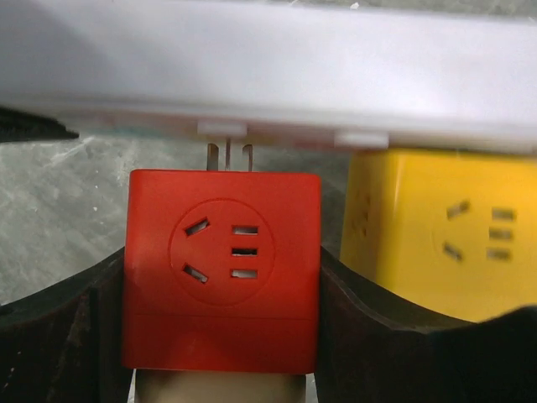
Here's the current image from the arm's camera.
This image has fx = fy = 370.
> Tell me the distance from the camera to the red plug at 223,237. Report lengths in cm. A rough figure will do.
approximately 11 centimetres
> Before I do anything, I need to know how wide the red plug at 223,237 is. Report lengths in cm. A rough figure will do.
approximately 6 centimetres
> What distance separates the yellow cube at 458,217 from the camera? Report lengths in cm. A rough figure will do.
approximately 11 centimetres
